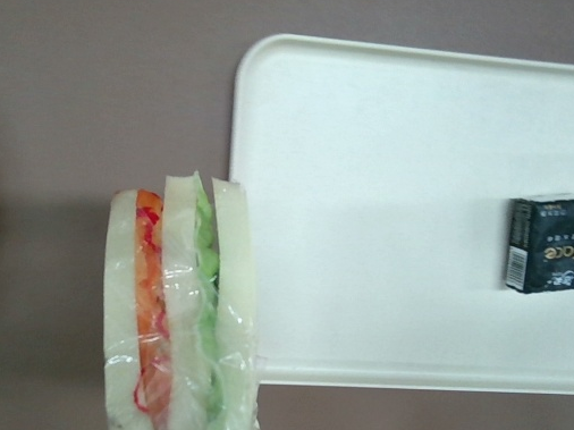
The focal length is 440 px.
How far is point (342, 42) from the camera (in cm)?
30.6
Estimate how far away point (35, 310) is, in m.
0.352
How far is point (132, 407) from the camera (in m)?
0.118
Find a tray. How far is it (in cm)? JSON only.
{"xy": [381, 158], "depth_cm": 33.3}
